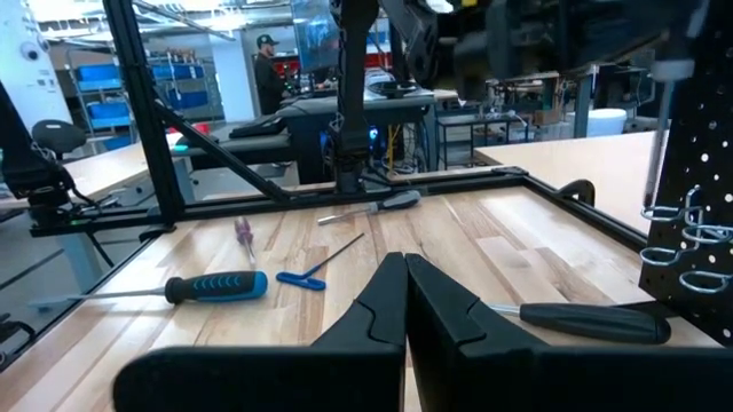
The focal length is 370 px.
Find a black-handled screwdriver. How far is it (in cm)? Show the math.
Position in the image: (609, 324)
Edges: (578, 334), (582, 304)
Apparent size = sqrt((582 - 578)^2 + (334 - 304)^2) = 30 px
Actual size ≈ 2.8 cm
Distance from the camera = focal length * actual size / apparent size = 370 * 2.8 / 30 = 34.5 cm
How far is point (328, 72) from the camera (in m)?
1.439
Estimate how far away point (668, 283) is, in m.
0.337
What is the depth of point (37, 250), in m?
2.127
